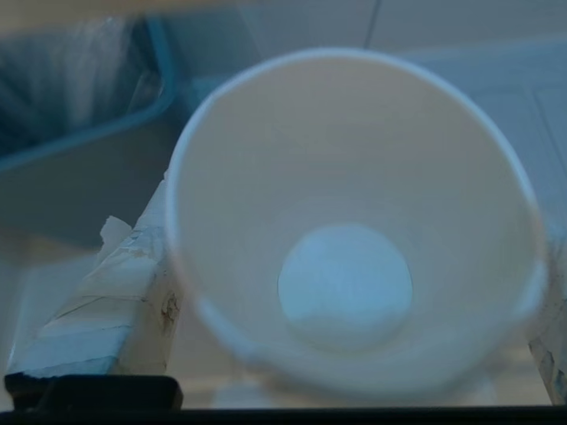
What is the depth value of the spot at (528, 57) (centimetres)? 41.6
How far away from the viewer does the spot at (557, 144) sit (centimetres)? 37.3
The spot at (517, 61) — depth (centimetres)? 41.5
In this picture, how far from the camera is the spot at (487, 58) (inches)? 16.5
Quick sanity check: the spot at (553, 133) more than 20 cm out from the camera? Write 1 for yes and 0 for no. 1
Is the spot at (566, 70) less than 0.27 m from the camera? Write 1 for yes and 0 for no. 0
